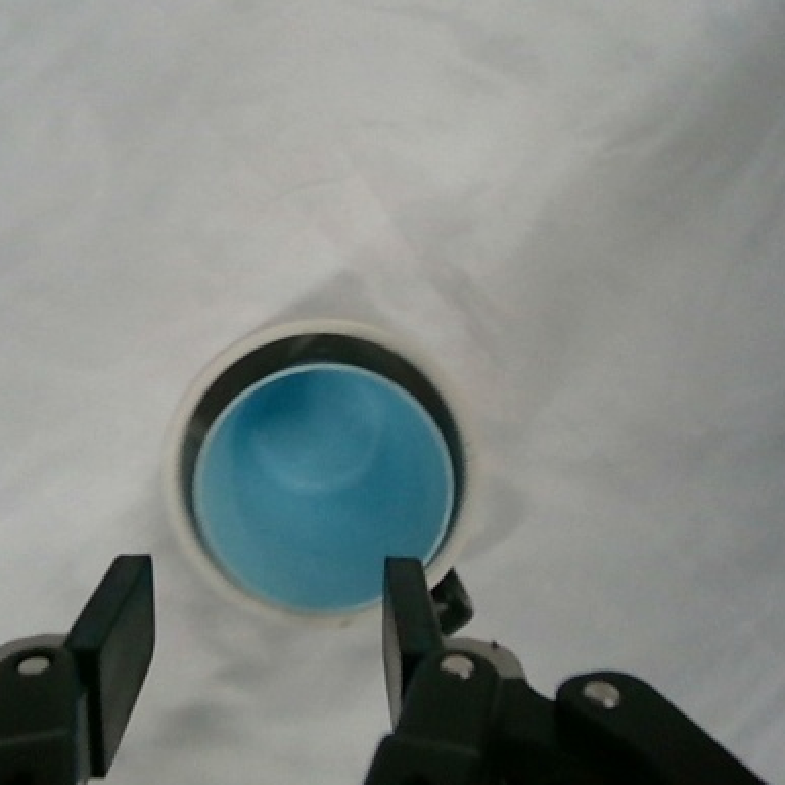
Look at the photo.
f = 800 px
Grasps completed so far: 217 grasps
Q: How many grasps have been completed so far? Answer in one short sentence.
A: So far, 217 grasps have been completed.
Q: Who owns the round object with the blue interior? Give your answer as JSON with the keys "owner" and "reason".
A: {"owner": null, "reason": "The photo can't show who owns it."}
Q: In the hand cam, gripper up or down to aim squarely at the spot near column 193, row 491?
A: up
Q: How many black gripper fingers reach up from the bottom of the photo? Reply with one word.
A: Two
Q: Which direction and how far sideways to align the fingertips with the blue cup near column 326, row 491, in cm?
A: 1.4 right
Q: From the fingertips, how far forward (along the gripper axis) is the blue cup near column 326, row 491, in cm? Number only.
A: 12.9
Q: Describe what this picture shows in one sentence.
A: A black gripper is over a pale, wrinkled surface, near a round, cup-like object with a blue interior and an off-white outer rim.
